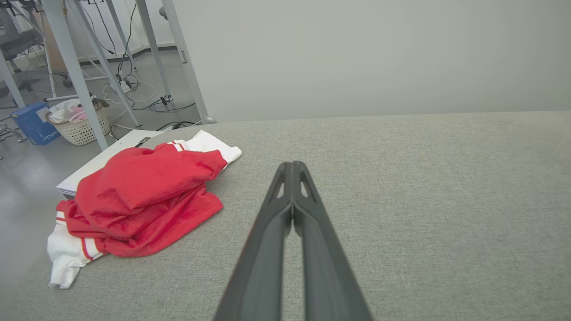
Input: What distance is the laundry basket at pixel (79, 126) from the camera at?
Output: 108.4 cm
Input: What distance is the garment at pixel (144, 198) from the camera at?
Output: 23.6 cm
Input: What distance is the point at (296, 274) from the camera at?
Output: 21.9 cm
Input: What distance is the point at (421, 186) from the camera at?
Output: 28.3 cm
Input: What distance is the point at (101, 240) from the camera at?
Output: 24.9 cm
Input: What distance is the point at (521, 207) from the camera at?
Output: 24.9 cm
Input: Which of the point at (412, 32) or the point at (218, 140) is the shorter distance from the camera?
Output: The point at (218, 140)
Input: Estimate the distance between the camera and the point at (461, 18).
Output: 50.0 cm
